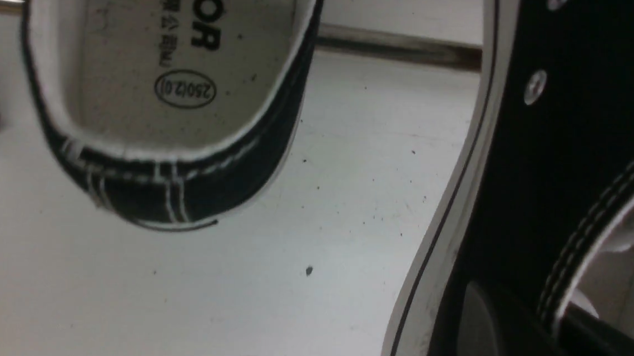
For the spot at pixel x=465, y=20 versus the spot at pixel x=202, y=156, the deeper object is the spot at pixel x=465, y=20.
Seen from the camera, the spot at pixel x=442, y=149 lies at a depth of 25.7cm.
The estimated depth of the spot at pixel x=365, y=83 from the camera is 25.6cm.
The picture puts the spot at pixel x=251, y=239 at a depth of 23.7cm.
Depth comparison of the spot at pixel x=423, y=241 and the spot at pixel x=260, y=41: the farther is the spot at pixel x=423, y=241.
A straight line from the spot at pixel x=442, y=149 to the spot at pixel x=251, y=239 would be 10.7cm long.
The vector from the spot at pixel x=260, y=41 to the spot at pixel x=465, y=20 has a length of 15.6cm.
